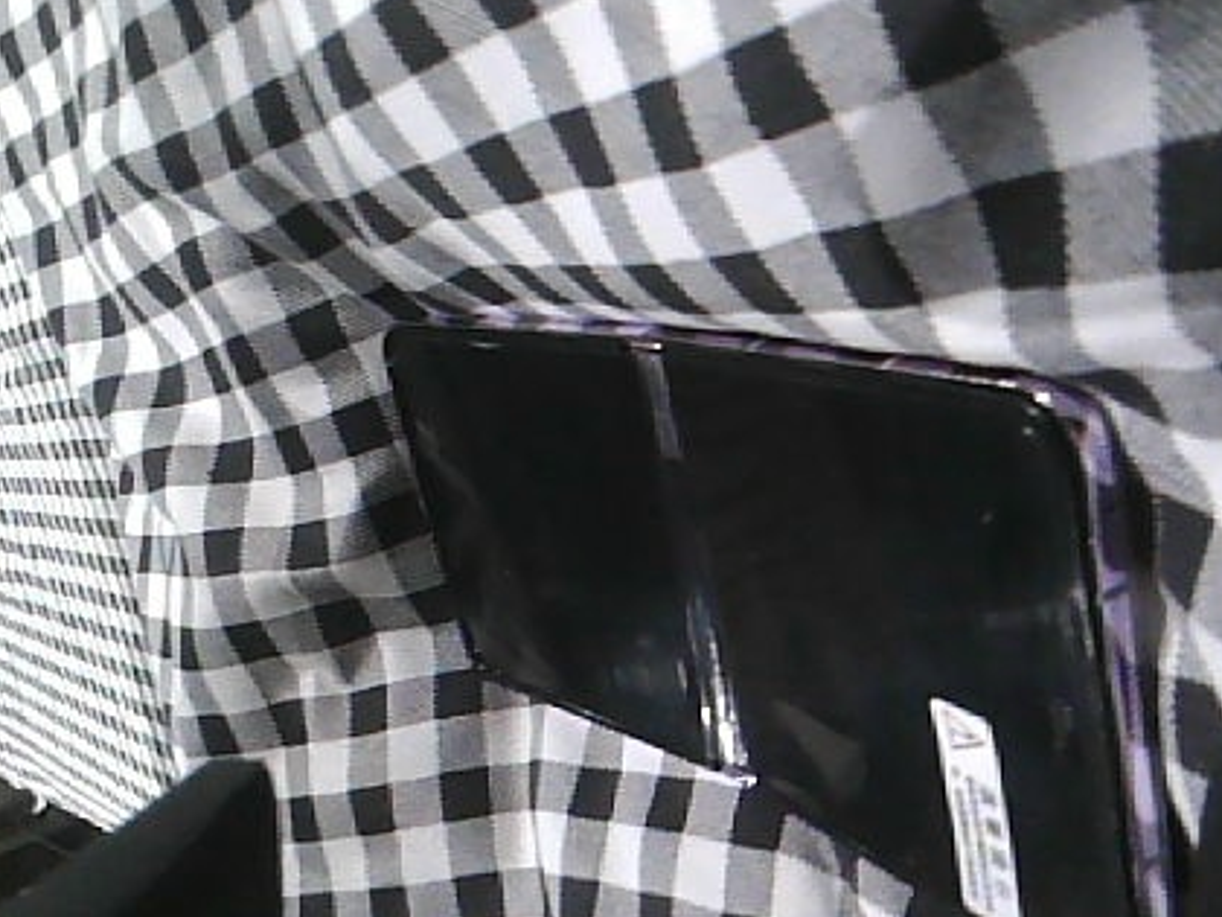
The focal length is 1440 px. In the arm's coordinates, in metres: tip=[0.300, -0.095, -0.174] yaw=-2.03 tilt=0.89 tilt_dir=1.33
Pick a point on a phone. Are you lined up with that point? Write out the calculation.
Phone: pixel (772, 618)
Spot straight below the gripper: (1079, 658)
Offset right in the image ≈ -0.049 m
Offset up in the image ≈ -0.023 m (as if seen from straight overhead; perspective puts the point's pixel above the landing spot)
Image right, in the arm's axes = (cos(yaw), sin(yaw)) = (cos(-2.03), sin(-2.03)) = (-0.443, -0.896)
Image up, in the arm's axes = (-sin(yaw), cos(yaw)) = (0.896, -0.443)
Move = offset right × image right + offset up × image up = -0.049 × (-0.443, -0.896) + (-0.023) × (0.896, -0.443) = (0.001, 0.054) m
New position = tip + move = (0.300, -0.095) + (0.001, 0.054) = (0.301, -0.041) m
Length of the move = √(0.001² + 0.054²) = 0.054 m
Lined up (within 0.02 m)? 0.054 ≥ 0.02, so no
